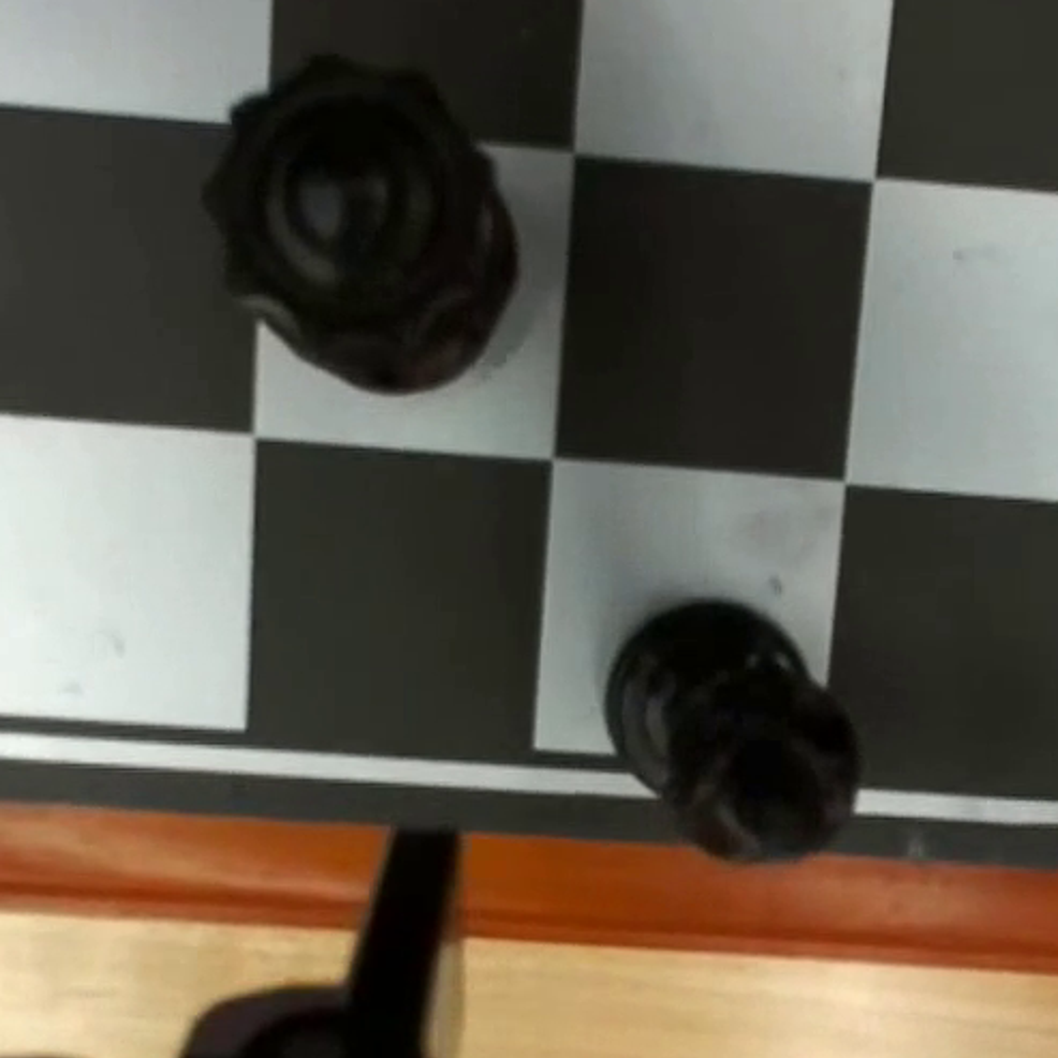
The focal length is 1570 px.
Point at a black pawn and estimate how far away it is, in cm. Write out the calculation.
Location: (735, 730)
Edge pixels: (656, 797), (810, 673)
Apparent span = sqrt((810 - 656)^2 + (797 - 673)^2) = 198 px
Real span: about 2.3 cm
Distance from the camera = focal length * real span / apparent span = 1570 * 2.3 / 198 = 18.2 cm
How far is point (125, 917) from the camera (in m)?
0.231
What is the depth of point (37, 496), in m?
0.211
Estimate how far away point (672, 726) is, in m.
0.189
